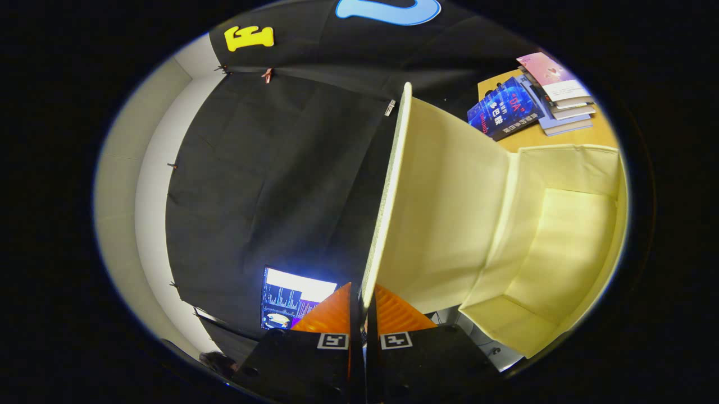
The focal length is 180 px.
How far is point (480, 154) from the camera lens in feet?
0.572

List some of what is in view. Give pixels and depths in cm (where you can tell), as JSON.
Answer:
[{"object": "open box", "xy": [562, 247]}, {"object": "lid", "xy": [438, 202], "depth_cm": 16.7}, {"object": "bench", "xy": [595, 134]}]

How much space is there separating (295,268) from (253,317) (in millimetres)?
581

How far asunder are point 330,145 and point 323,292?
2.614 feet

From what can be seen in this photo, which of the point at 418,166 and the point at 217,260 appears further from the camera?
the point at 217,260

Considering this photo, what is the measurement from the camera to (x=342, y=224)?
86.6cm

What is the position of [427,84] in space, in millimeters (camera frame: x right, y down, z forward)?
(303, -692, 654)

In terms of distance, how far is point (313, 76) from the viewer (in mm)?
704

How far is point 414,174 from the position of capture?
6.21 inches

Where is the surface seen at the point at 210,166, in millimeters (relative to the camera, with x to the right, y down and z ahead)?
(-817, -259, 703)

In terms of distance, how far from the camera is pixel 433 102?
754 millimetres

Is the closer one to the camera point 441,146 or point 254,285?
point 441,146

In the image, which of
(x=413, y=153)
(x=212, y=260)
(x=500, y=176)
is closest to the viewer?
(x=413, y=153)

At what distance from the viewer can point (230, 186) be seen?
29.32 inches

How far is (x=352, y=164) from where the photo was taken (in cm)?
83.6

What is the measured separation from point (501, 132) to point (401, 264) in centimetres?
47.9

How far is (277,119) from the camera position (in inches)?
29.48

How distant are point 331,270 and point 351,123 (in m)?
0.844
